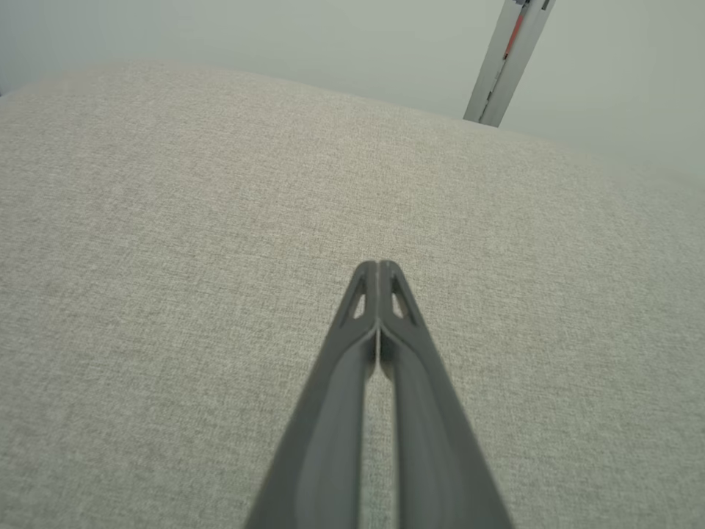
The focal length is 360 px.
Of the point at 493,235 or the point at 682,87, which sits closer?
the point at 493,235

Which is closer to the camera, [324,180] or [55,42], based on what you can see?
[324,180]

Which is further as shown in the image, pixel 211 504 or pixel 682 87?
pixel 682 87

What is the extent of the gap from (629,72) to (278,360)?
76.7 cm

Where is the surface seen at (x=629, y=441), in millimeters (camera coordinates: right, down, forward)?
(128, 82, 158)

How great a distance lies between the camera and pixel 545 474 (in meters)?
0.15

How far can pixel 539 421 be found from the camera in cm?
16.0

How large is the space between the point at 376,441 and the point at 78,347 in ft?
0.43

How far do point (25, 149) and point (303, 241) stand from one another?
8.01 inches

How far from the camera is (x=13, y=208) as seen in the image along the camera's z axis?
19.9 cm

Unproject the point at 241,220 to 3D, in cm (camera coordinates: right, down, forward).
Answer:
(-6.4, -2.6, 21.3)

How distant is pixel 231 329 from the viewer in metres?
0.17

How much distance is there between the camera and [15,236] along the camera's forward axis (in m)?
0.18

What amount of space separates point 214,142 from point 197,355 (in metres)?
0.17

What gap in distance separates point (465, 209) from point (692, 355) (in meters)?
0.16

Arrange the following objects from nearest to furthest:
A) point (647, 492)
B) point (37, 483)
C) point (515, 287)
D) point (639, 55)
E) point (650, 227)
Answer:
point (37, 483), point (647, 492), point (515, 287), point (650, 227), point (639, 55)

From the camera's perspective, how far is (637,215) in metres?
0.29

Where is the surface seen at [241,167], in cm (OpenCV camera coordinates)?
(-7.6, -6.8, 25.0)

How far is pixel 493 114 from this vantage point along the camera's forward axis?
2.176 feet

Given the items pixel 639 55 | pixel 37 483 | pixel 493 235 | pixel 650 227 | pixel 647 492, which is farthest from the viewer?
pixel 639 55

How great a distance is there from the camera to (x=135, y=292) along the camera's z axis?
0.17 meters

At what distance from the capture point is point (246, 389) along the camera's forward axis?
0.15m

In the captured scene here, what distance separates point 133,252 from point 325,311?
0.344ft
